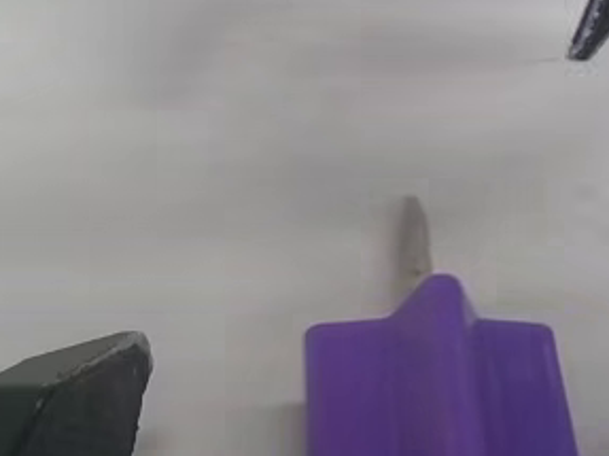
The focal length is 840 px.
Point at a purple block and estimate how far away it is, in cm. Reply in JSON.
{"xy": [440, 452], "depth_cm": 9.2}
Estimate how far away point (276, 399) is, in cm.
12.6
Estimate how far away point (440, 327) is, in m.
0.102
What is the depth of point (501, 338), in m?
0.107
